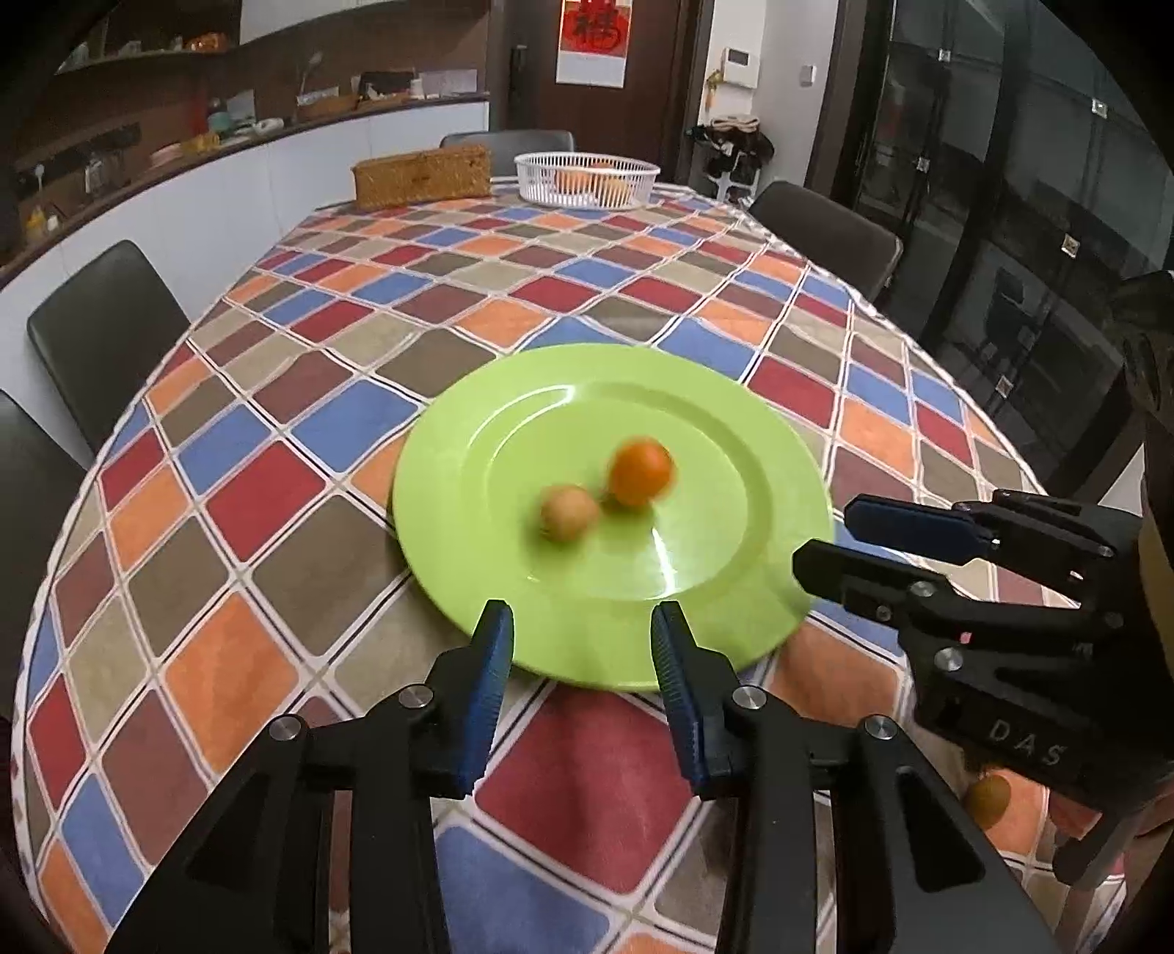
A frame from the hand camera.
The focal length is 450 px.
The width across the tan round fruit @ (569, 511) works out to 2.6 centimetres.
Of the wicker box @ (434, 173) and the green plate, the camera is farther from the wicker box.
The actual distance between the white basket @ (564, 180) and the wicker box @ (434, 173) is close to 24.2 centimetres.
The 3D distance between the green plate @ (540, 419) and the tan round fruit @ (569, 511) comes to 8.7 centimetres.
